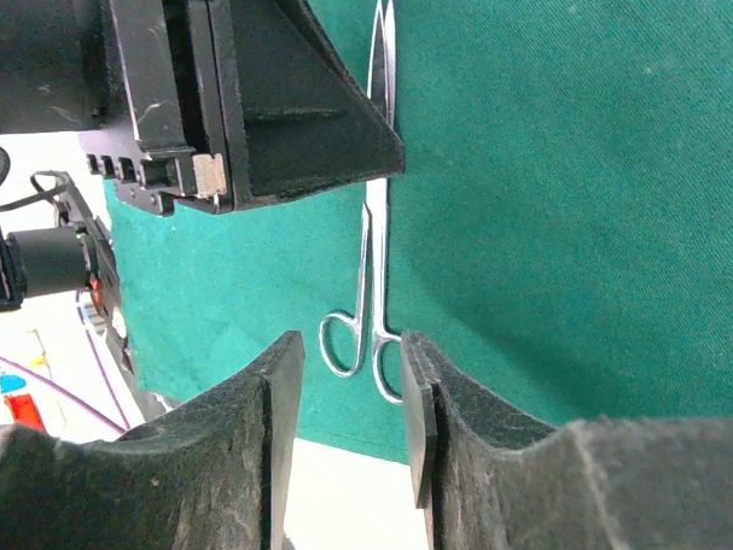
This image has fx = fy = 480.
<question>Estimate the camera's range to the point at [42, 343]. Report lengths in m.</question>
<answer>0.697</answer>
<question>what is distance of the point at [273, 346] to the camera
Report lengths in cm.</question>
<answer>12.6</answer>
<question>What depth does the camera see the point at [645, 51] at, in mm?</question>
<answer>122</answer>
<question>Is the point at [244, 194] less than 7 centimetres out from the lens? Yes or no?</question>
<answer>no</answer>
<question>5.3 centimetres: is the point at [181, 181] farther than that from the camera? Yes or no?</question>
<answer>yes</answer>
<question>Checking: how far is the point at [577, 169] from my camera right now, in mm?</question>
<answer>139</answer>
